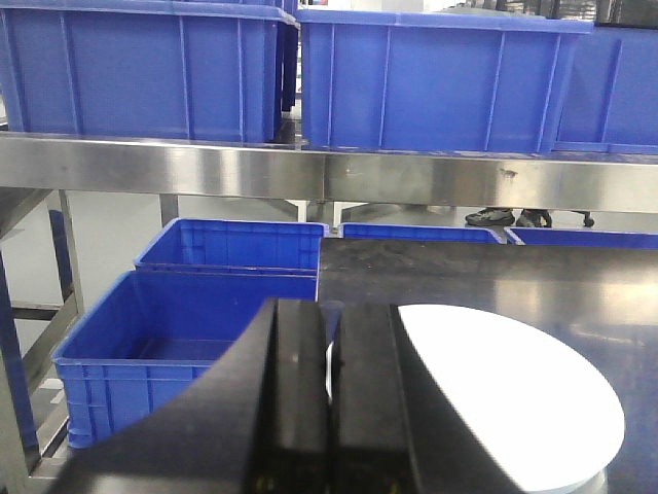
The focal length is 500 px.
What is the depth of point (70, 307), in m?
1.559
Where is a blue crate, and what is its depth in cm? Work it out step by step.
Location: (396, 81)
Edge pixels: (302, 78), (565, 86)
Apparent size = √((565 - 302)² + (86 - 78)²) = 263 px
Real size ≈ 32.5 cm
Depth = focal length × real size / apparent size = 500 × 32.5 / 263 = 61.8 cm
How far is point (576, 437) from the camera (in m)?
0.294
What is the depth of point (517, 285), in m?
0.519
